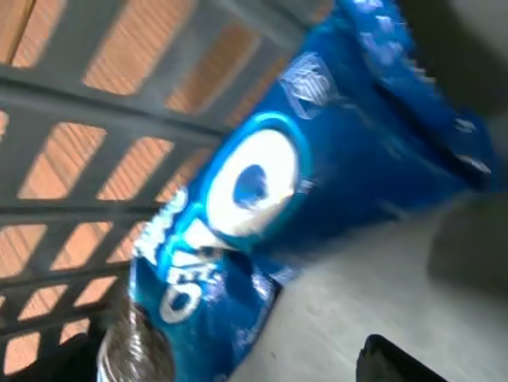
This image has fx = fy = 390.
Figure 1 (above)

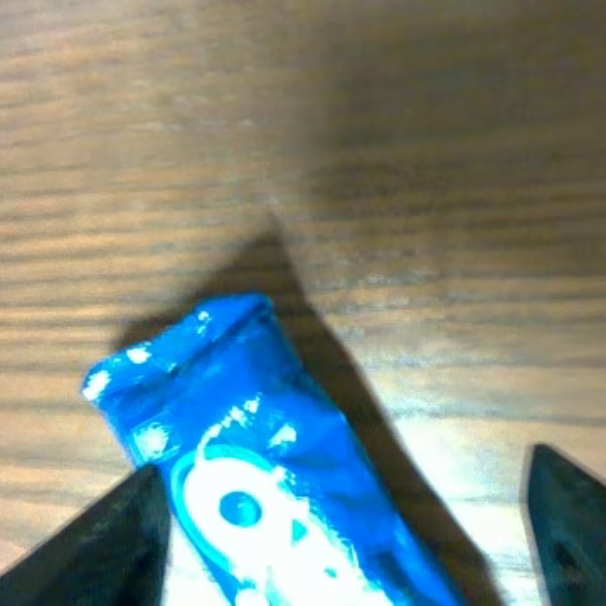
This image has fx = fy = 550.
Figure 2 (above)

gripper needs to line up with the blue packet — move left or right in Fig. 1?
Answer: right
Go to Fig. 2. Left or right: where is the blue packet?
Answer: left
